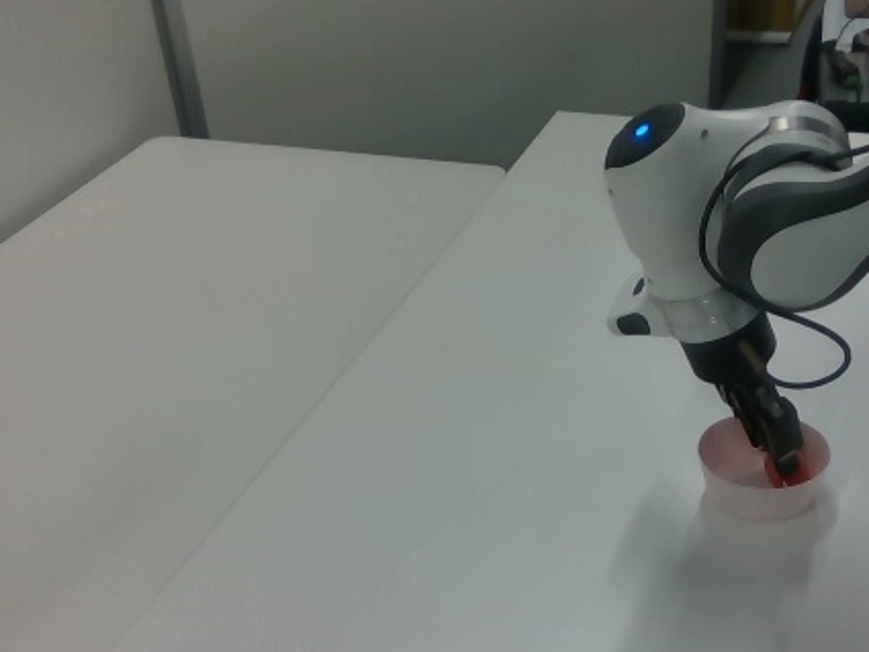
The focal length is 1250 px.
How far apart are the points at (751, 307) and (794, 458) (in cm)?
16.9
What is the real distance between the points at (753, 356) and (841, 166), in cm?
19.3
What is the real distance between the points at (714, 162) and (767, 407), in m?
0.222
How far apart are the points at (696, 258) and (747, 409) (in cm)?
17.3
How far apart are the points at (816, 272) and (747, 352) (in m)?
0.179
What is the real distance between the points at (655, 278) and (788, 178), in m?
0.159
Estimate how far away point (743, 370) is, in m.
1.028
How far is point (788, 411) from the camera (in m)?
1.026
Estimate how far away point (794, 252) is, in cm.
83.7
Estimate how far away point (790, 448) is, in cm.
106.4
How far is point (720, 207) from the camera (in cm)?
93.9
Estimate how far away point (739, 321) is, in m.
0.992
